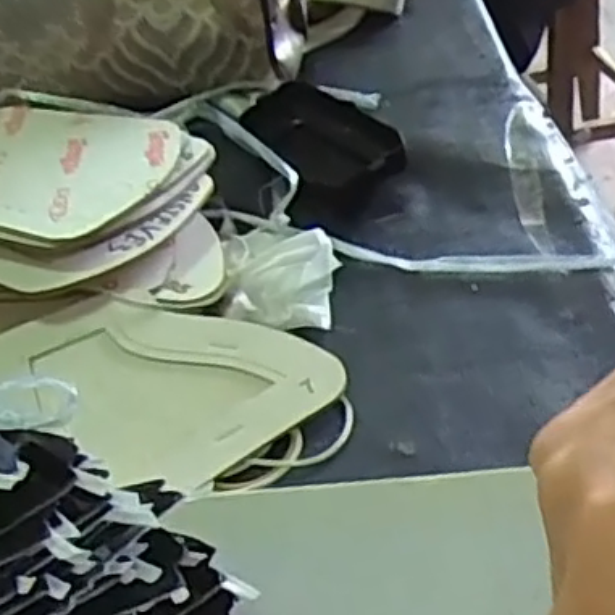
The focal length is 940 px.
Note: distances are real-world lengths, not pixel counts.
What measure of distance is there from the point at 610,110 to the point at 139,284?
1.803 meters

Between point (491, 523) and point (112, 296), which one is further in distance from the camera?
point (112, 296)

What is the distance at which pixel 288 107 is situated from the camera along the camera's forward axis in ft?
1.858

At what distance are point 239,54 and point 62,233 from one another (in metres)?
0.214

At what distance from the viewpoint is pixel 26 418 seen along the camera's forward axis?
258 mm

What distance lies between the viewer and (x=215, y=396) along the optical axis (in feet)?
1.247

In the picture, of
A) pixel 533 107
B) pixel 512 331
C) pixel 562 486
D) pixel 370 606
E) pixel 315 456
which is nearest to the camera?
pixel 562 486

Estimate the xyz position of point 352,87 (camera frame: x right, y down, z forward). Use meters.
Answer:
(0.028, -0.137, 0.580)

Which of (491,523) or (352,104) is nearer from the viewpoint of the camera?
(491,523)

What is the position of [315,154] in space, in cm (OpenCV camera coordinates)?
(0.5, -8.9, 54.1)

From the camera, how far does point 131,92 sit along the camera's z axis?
0.595 meters

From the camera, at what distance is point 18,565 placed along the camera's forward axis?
0.791 ft

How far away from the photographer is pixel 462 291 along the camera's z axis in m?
0.437

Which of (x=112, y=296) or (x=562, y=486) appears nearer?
(x=562, y=486)

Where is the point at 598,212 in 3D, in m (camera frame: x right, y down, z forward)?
(0.149, -0.049, 0.477)

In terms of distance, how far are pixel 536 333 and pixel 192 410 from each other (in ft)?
0.492

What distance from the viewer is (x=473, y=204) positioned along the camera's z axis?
1.616ft

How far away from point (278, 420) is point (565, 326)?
0.429 ft

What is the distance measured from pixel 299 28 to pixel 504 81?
145 mm

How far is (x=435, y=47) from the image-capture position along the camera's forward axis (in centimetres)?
63.5

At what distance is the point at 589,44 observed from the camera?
80.68 inches

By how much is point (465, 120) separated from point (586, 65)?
1692 millimetres

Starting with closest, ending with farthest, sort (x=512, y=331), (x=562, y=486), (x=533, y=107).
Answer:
(x=562, y=486)
(x=512, y=331)
(x=533, y=107)
